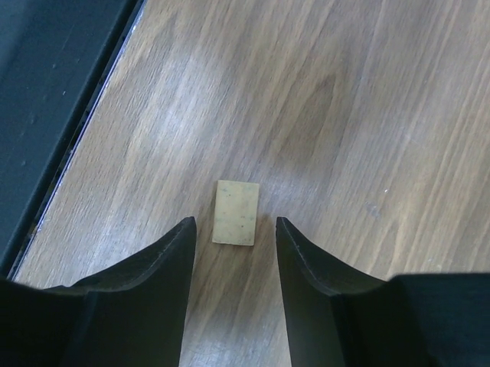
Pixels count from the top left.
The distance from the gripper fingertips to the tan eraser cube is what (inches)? 0.5
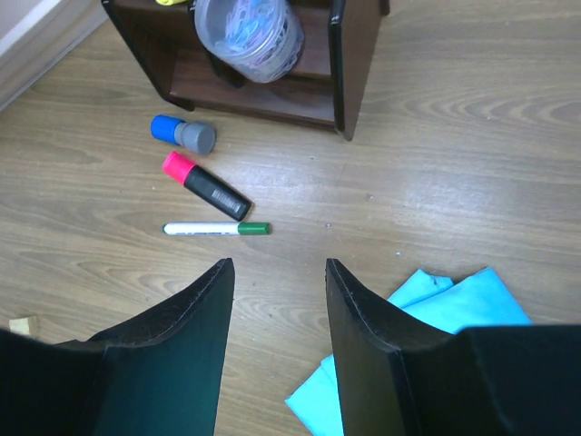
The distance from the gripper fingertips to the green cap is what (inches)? 8.5
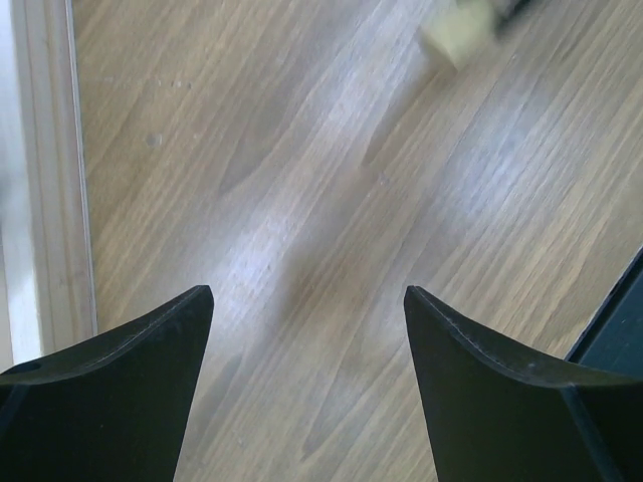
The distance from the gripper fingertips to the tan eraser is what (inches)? 5.3
